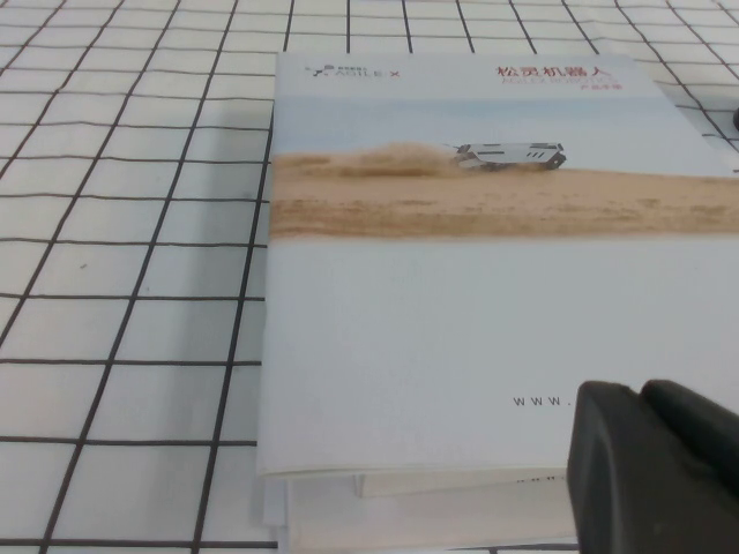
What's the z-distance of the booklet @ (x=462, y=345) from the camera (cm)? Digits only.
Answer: 23.4
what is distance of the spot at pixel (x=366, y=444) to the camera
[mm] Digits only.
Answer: 204
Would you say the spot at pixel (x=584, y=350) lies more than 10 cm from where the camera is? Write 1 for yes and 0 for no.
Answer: 1
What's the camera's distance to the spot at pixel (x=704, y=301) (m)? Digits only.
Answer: 0.256
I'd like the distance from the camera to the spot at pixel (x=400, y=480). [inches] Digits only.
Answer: 9.0
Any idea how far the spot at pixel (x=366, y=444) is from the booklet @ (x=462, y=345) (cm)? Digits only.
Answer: 5.2
